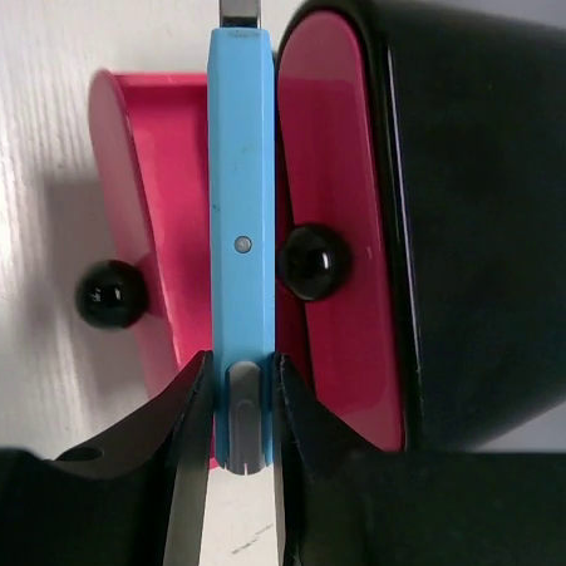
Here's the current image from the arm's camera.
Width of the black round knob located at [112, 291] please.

To grasp the black round knob located at [112, 291], the gripper must open about 28 millimeters.

